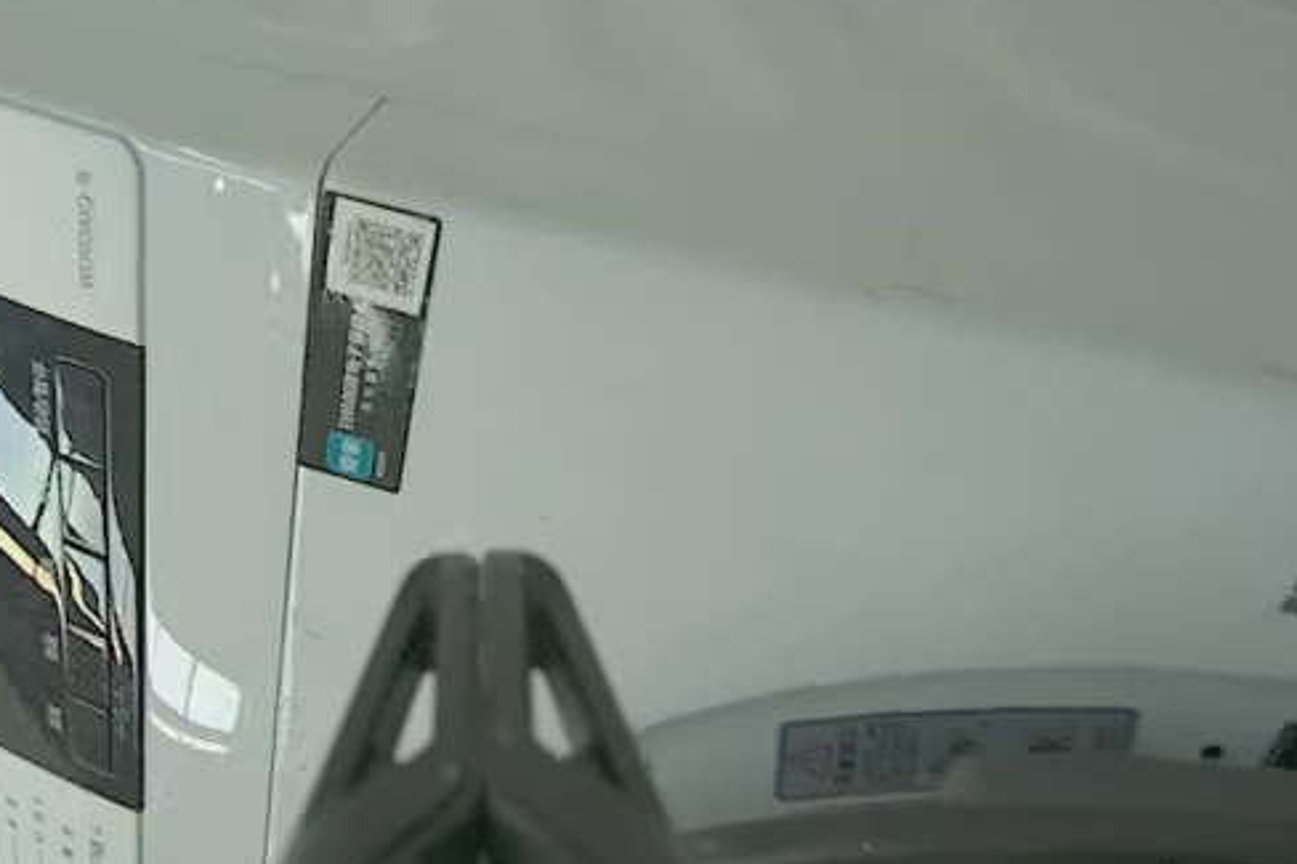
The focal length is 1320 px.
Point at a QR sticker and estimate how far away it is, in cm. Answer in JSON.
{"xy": [370, 346], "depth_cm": 29.0}
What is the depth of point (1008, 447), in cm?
26.9
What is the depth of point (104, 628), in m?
0.363
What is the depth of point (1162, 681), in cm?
29.1
